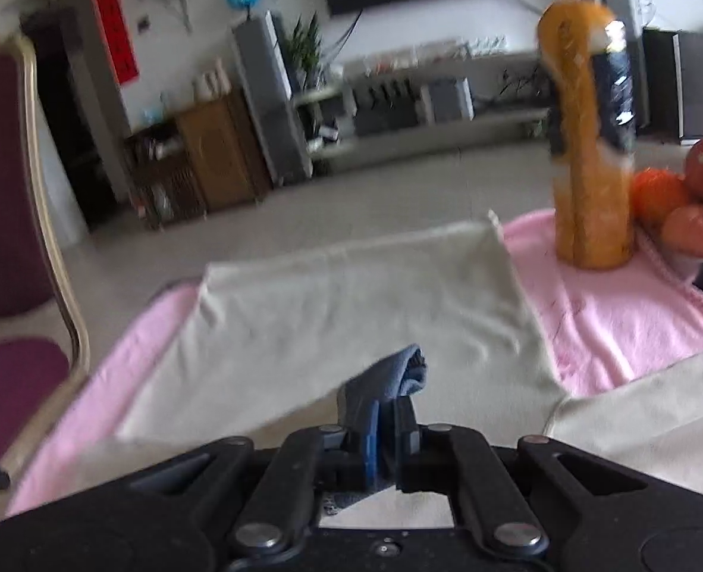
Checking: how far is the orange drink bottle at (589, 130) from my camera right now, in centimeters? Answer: Somewhere near 32.3 centimeters.
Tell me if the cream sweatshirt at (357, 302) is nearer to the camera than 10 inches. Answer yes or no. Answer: no
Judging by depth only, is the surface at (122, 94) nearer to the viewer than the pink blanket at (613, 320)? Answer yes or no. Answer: no
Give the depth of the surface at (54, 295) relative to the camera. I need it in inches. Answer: Close to 20.4 inches.
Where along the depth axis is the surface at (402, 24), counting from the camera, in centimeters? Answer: Close to 197.2 centimeters.
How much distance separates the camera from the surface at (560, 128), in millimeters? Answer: It's about 346 millimeters away.
